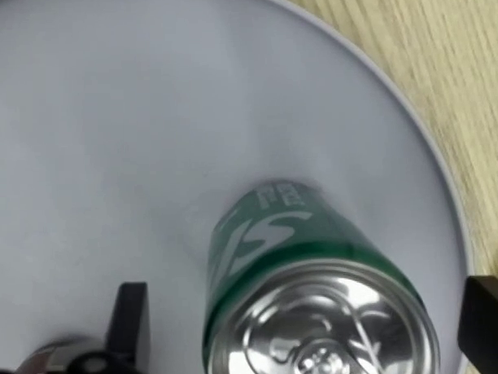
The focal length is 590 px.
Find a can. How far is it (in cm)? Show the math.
Position in the image: (321, 343)
Endpoints: (206, 317), (418, 296)
Apparent size = √((418 − 206)² + (317 − 296)²) = 213 px
True size ≈ 4.9 cm
Distance = focal length × true size ÷ apparent size = 590 × 4.9 ÷ 213 = 13.6 cm
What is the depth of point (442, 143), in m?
0.23
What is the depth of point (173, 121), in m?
0.23
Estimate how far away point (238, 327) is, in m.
0.14
